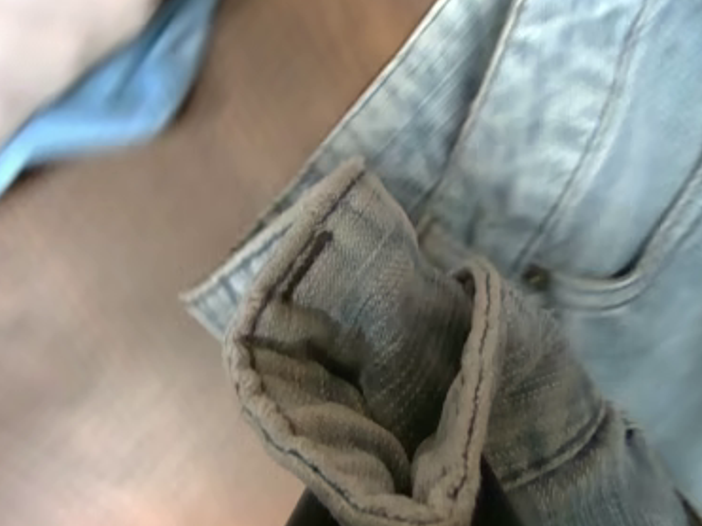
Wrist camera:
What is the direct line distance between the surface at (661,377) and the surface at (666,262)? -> 46 mm
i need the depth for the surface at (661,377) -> 226 mm
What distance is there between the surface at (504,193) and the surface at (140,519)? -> 178 mm
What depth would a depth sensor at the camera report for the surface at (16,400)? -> 233 mm
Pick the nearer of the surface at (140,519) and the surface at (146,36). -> The surface at (146,36)
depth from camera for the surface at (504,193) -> 211 mm
